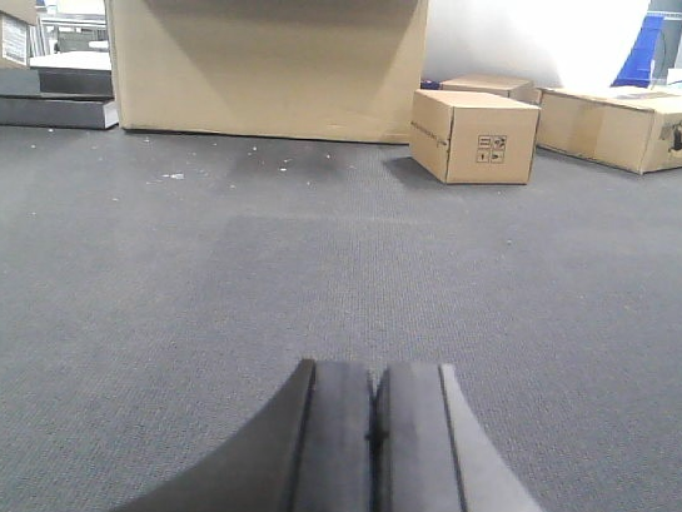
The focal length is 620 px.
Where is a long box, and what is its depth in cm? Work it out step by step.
Pixel: (328, 69)
Edge pixels: (114, 71), (421, 71)
Apparent size = 421 - 114 = 307 px
Real size ≈ 44.6 cm
Distance = focal length × real size / apparent size = 620 × 44.6 / 307 = 90.1 cm
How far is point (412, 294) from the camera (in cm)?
47.8
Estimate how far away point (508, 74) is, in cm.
107.9
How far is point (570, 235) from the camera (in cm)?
62.4
